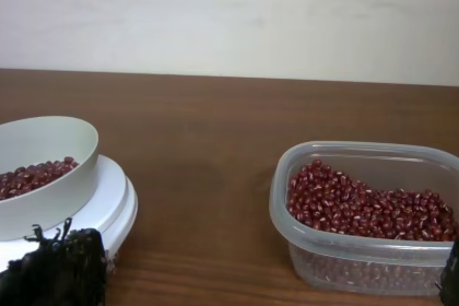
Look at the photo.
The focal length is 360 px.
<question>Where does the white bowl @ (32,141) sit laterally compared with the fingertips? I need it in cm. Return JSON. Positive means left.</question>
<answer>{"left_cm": 23.1}</answer>
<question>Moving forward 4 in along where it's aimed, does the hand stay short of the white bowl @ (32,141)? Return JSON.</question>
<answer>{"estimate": true}</answer>
